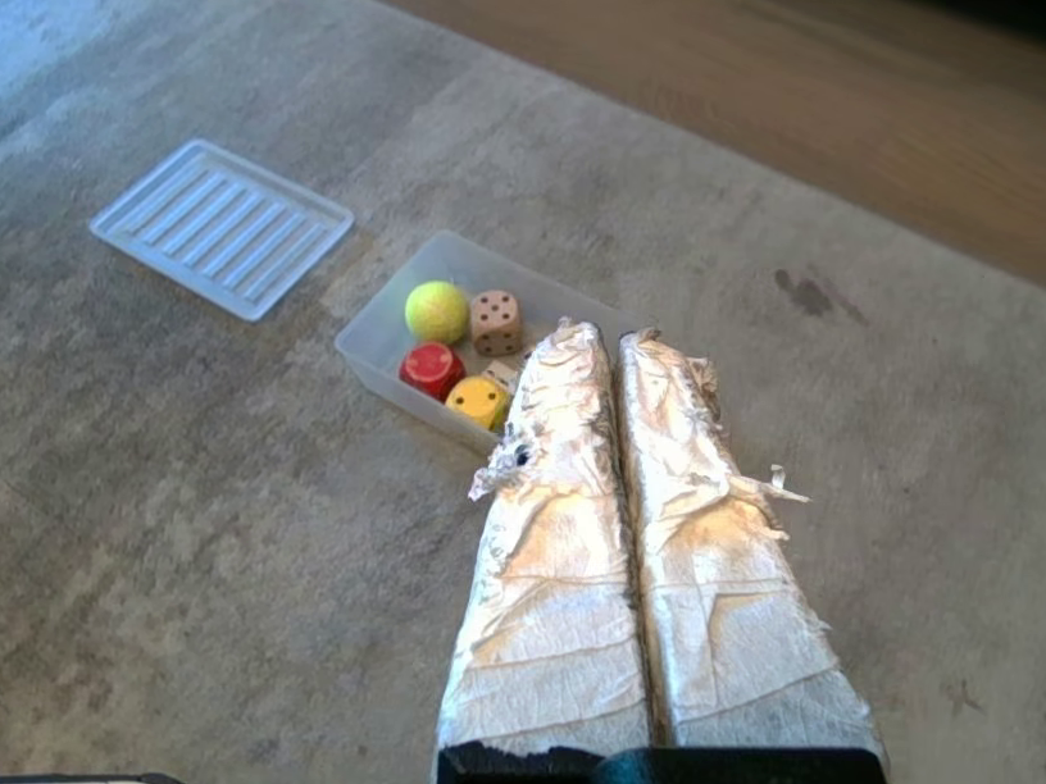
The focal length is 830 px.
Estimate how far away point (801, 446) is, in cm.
79.5
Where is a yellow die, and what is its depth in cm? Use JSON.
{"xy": [476, 397], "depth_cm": 77.2}
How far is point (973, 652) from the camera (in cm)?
69.0
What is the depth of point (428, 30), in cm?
116.9
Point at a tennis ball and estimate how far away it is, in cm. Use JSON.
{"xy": [436, 304], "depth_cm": 82.1}
